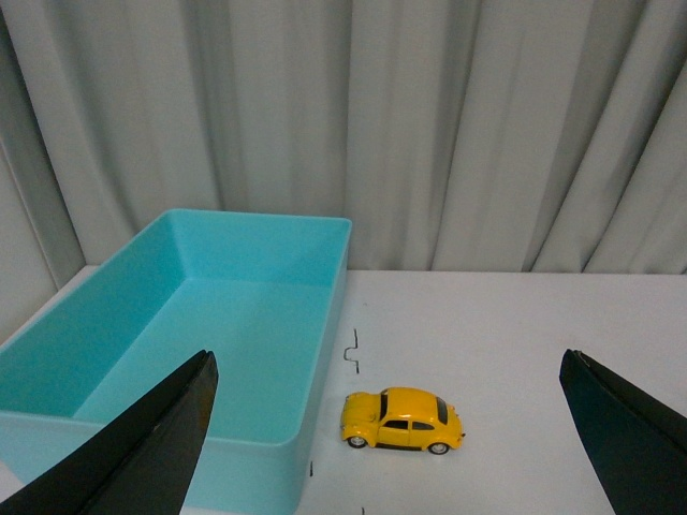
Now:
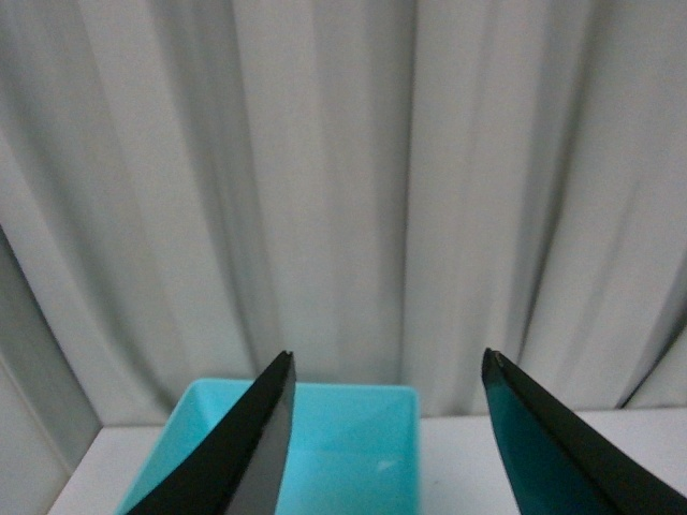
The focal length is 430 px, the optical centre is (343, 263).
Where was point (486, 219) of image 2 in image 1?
[412, 70]
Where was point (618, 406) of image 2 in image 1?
[524, 269]
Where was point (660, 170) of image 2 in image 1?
[543, 35]
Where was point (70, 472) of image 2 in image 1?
[58, 287]
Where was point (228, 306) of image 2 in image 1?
[203, 138]
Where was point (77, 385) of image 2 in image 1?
[68, 218]
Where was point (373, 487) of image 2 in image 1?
[312, 305]
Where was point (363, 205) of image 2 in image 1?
[316, 50]
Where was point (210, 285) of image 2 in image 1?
[190, 116]
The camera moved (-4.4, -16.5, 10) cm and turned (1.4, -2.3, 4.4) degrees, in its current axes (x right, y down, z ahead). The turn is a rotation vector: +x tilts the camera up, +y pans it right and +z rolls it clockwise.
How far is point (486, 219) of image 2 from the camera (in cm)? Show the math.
In image 1: (412, 70)
Lens distortion: small
With the camera's turn undone = (412, 70) rotated by (-1.4, 2.3, -4.4) degrees = (414, 76)
Disparity in y = 76 − 219 = -143 px
Pixels from centre = 76 − 263 = -187 px
Depth = (focal length × move down − pixels from centre × move ahead) / disparity = (430 × (-16.5) − (-187) × 10) / (-143) = (-7095 − (-1870)) / (-143) = -5225 / (-143) = 36.5 cm
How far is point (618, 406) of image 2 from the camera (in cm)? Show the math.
In image 1: (524, 269)
Lens distortion: small
With the camera's turn undone = (524, 269) rotated by (-1.4, 2.3, -4.4) degrees = (545, 265)
Disparity in y = 265 − 406 = -141 px
Pixels from centre = 265 − 263 = 2 px
Depth = (focal length × move down − pixels from centre × move ahead) / disparity = (430 × (-16.5) − 2 × 10) / (-141) = (-7095 − 20) / (-141) = -7115 / (-141) = 50.5 cm
